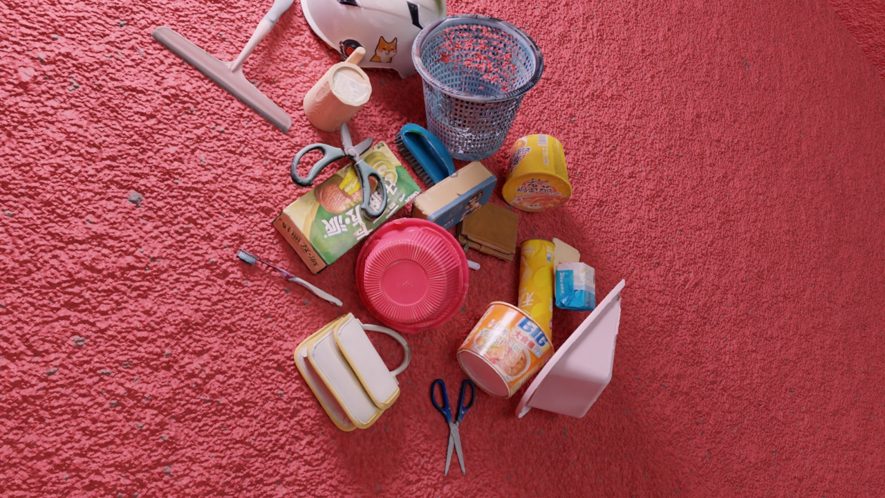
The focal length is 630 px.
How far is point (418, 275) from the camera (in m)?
0.990
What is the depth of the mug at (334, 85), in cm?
108.4
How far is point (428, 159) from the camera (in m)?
1.146
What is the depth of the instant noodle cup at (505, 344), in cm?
112.0
